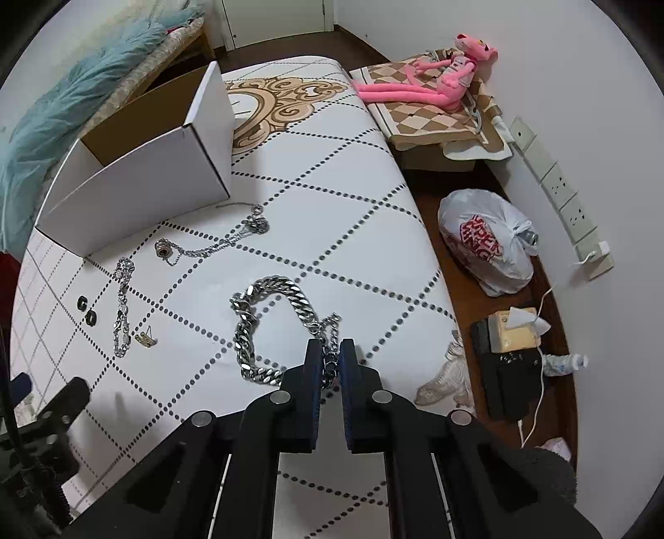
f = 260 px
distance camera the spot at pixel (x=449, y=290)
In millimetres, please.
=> 598 mm
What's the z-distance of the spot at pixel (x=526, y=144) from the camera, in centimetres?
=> 44.5 cm
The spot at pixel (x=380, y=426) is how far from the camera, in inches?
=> 2.6 in
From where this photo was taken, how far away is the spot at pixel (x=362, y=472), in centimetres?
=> 10.7 cm
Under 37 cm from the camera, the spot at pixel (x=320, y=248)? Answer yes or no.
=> yes
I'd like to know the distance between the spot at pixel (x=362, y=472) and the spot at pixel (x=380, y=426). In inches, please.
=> 2.8 in
